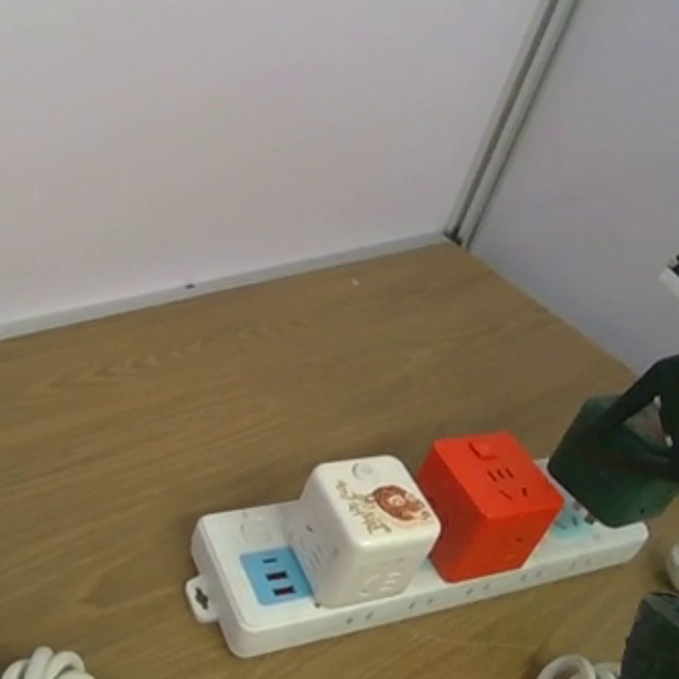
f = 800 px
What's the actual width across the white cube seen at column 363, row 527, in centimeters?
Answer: The white cube seen at column 363, row 527: about 7.3 centimeters.
